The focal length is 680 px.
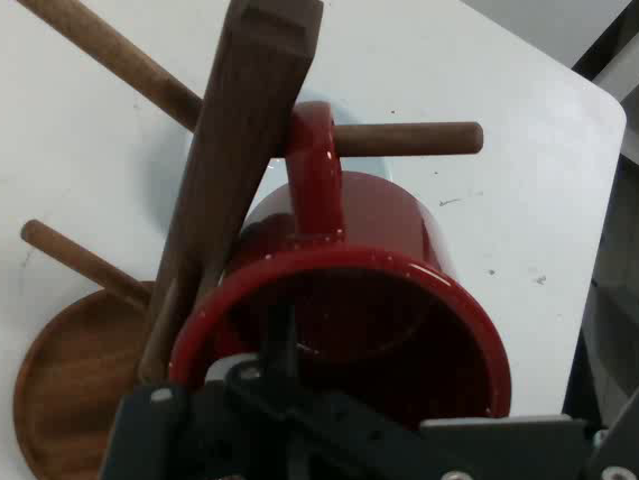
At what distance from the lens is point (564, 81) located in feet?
2.507

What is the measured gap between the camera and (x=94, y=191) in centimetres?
49.5

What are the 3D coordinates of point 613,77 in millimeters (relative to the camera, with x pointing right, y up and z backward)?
(546, 301, -1257)

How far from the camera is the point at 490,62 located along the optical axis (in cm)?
73.5

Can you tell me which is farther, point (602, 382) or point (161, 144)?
point (602, 382)

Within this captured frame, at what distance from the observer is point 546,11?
118.2cm

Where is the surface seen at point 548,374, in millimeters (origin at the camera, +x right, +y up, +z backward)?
(187, -110, -556)

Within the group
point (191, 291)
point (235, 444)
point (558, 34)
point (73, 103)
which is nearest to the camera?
point (235, 444)

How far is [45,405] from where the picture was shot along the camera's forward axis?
390mm

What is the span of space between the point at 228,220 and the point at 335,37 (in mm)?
489

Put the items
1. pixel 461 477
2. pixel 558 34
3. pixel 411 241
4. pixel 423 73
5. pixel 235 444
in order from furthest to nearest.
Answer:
pixel 558 34 > pixel 423 73 > pixel 411 241 > pixel 235 444 > pixel 461 477

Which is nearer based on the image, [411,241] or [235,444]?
[235,444]

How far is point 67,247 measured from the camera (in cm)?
29.0

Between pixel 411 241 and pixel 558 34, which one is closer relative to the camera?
pixel 411 241

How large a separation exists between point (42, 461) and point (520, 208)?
455 mm

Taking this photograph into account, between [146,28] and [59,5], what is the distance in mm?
426

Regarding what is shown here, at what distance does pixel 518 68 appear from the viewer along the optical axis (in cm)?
74.7

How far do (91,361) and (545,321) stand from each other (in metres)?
0.372

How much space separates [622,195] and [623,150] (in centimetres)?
35.3

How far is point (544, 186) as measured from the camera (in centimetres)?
66.4

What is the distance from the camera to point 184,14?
24.14 inches

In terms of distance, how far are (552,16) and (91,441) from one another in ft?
3.571

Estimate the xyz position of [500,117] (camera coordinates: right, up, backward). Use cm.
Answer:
(18.6, 12.6, -69.4)
